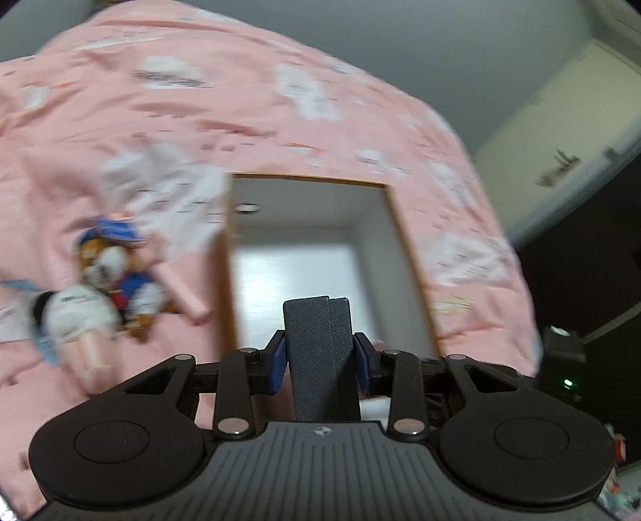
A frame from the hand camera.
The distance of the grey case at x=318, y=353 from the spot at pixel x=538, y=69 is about 281.6 cm.
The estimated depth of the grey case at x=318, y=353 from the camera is 13.0 cm.
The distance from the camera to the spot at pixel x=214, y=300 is 34.9 cm.
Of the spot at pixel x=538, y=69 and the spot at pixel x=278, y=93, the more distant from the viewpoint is the spot at pixel x=538, y=69.
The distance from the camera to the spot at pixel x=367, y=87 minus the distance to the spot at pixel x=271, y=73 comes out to 43.7 cm.
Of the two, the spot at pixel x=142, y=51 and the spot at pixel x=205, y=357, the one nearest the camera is the spot at pixel x=205, y=357.
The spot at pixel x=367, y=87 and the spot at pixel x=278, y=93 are 63.1 cm apart.
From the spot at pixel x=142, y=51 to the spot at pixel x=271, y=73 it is 33.0 cm.
